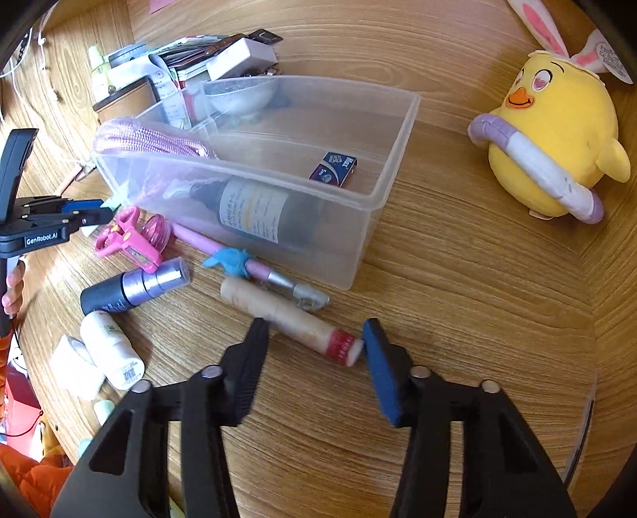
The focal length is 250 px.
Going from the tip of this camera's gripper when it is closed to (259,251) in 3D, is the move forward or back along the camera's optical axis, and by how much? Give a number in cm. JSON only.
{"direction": "forward", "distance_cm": 2.0}

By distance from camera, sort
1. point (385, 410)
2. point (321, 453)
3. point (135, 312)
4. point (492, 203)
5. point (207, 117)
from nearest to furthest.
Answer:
point (385, 410)
point (321, 453)
point (135, 312)
point (492, 203)
point (207, 117)

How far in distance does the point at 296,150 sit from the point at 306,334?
187 mm

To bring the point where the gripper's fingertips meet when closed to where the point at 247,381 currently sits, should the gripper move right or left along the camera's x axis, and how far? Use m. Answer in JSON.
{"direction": "left", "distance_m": 0.024}

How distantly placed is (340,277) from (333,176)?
94 millimetres

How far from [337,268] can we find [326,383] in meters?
0.059

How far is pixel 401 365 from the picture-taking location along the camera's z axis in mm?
80

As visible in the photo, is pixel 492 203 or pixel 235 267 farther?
pixel 492 203

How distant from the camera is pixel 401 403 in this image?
6.4 centimetres

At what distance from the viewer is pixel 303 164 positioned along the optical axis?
0.213 m

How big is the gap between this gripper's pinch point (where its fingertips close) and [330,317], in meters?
0.012

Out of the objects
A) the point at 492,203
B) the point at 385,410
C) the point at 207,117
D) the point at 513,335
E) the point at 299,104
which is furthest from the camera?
the point at 207,117

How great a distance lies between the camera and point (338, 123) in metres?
0.211

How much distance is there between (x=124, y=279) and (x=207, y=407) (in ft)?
0.384

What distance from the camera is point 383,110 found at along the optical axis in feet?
0.584

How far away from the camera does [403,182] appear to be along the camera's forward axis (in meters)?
0.197

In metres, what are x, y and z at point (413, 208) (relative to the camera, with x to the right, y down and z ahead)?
(0.078, -0.044, 0.178)

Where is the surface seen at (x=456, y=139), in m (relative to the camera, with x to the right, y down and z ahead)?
(0.187, -0.164, 0.252)

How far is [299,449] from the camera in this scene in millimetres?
94

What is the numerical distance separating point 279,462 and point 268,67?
0.413m

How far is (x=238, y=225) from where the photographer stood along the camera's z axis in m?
0.136

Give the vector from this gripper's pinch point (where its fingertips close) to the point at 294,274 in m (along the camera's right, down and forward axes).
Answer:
(-0.013, -0.031, 0.019)

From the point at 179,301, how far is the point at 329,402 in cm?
11.0

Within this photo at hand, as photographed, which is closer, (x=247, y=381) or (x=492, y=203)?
(x=247, y=381)

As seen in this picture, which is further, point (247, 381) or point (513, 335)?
point (513, 335)

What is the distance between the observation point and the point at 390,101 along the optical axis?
168 millimetres

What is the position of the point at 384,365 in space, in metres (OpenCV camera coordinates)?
(0.026, 0.037, 0.082)
